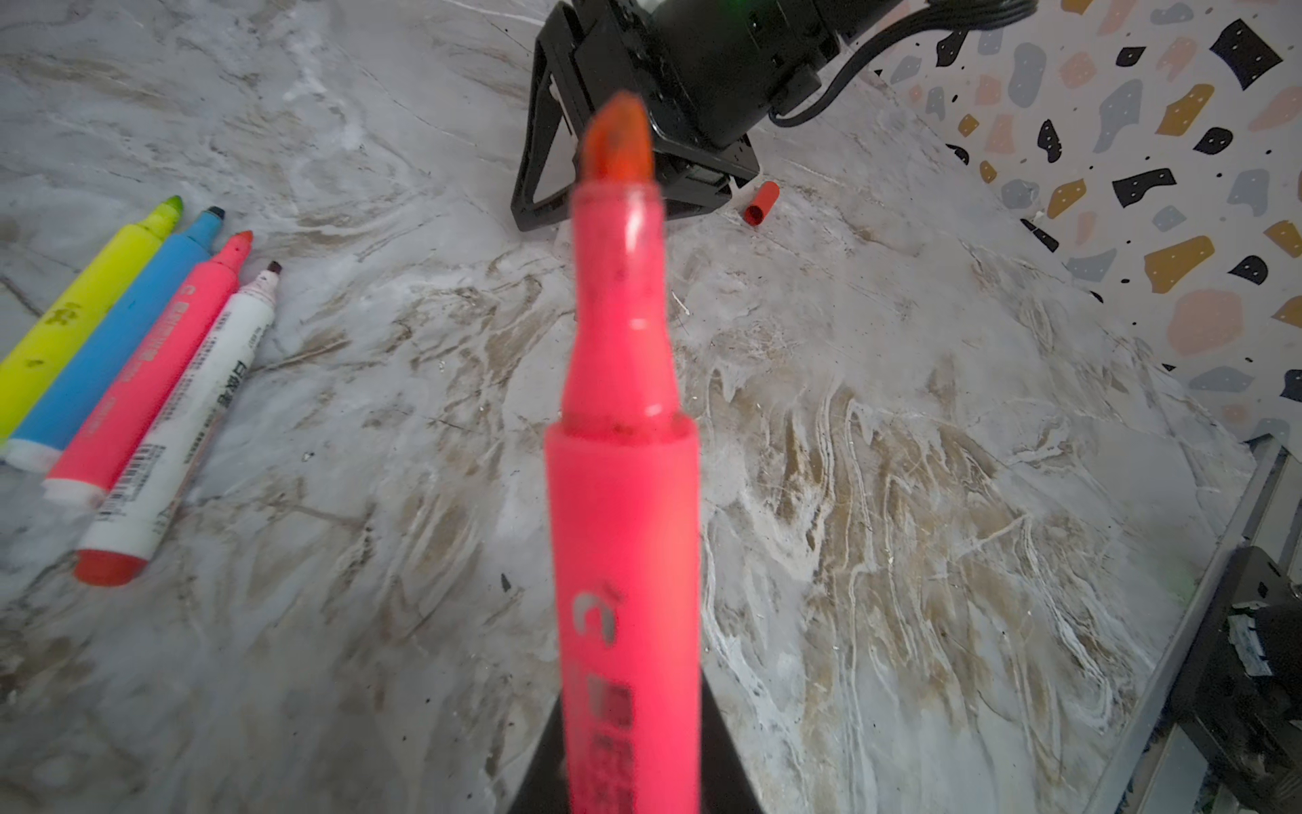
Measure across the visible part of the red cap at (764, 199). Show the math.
Actual span ≈ 3.9 cm
Opposite edges: (748, 224), (775, 182)
Span in the image = √((775 − 748)² + (224 − 182)²) = 50 px
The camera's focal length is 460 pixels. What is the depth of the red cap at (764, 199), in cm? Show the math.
Distance from the camera = focal length × actual span / span in the image = 460 × 3.9 / 50 = 35.9 cm
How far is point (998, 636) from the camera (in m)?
0.244
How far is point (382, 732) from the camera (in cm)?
15.0
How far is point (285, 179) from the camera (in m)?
0.237
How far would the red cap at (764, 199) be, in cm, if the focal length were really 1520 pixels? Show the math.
Distance from the camera = focal length × actual span / span in the image = 1520 × 3.9 / 50 = 118.6 cm
